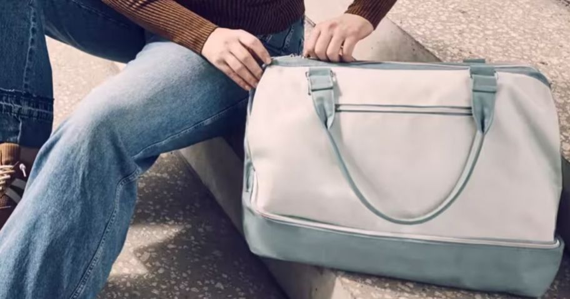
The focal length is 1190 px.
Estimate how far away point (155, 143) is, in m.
1.86
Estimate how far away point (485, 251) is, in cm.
172.0
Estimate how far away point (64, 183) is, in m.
1.76
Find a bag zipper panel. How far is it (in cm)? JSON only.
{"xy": [389, 236], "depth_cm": 172.7}
